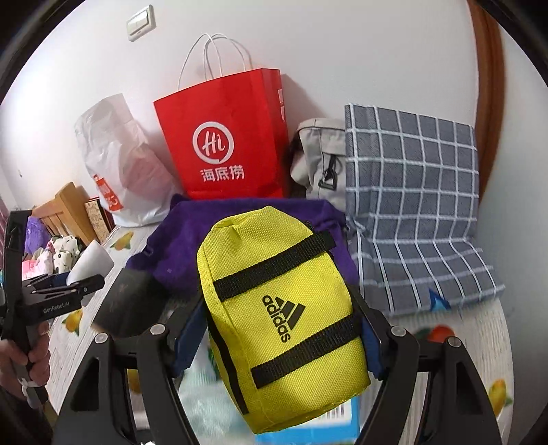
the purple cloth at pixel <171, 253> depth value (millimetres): 362
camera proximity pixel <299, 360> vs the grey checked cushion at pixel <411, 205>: pixel <299, 360>
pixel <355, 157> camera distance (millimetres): 263
